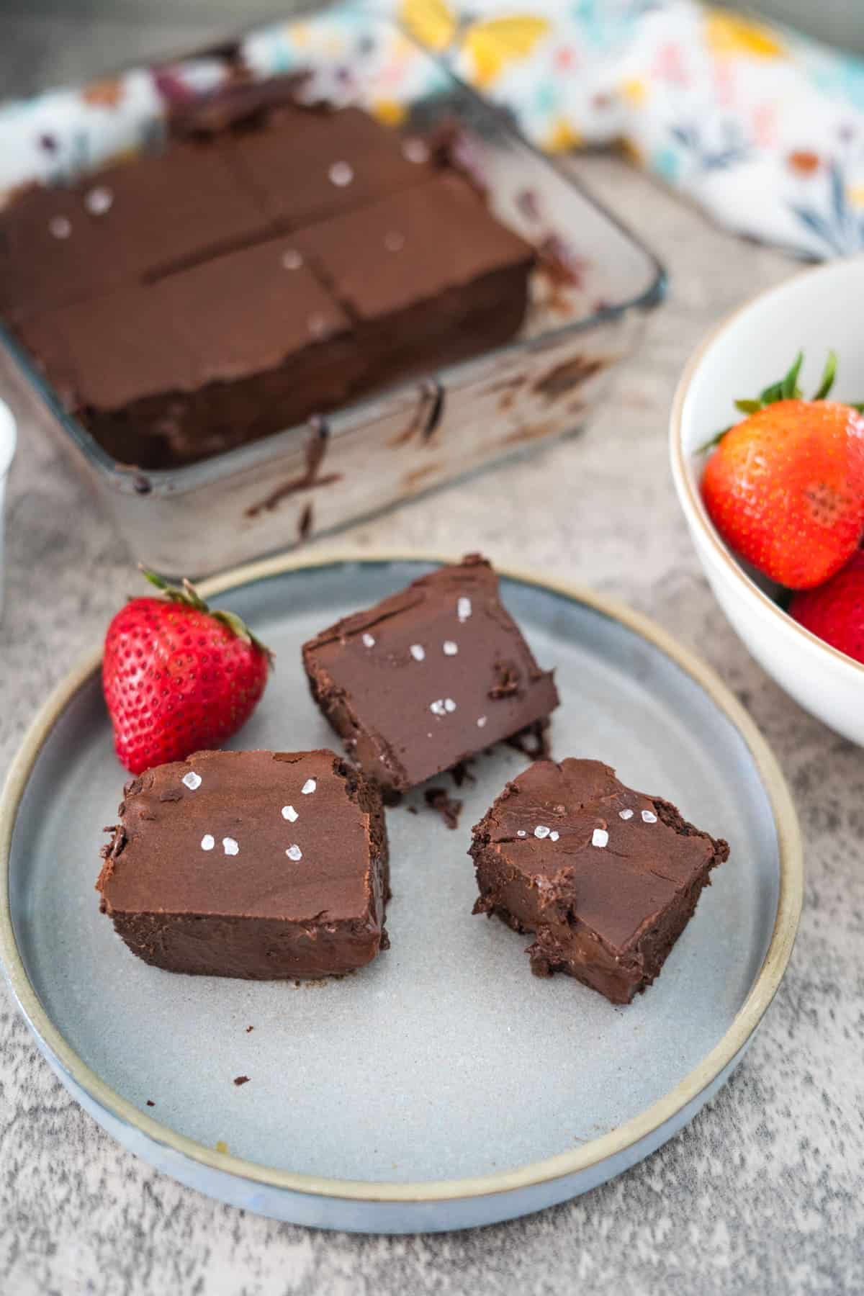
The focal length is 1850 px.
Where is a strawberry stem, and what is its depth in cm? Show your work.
Position in the image: (199, 605)
Edge pixels: (139, 565), (273, 654)
Size in the image = √((273 − 139)² + (654 − 565)²) = 161 px
True size ≈ 4.0 cm
Distance = focal length × true size ÷ size in the image = 1850 × 4.0 ÷ 161 = 46.0 cm
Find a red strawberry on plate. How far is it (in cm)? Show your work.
Position in the image: (178, 675)
Edge pixels: (147, 769), (204, 603)
Size in the image = √((204 − 147)² + (769 − 603)²) = 176 px
True size ≈ 4.3 cm
Distance = focal length × true size ÷ size in the image = 1850 × 4.3 ÷ 176 = 45.2 cm
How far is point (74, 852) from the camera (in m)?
0.451
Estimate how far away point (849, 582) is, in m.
0.464
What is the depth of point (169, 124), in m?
0.608
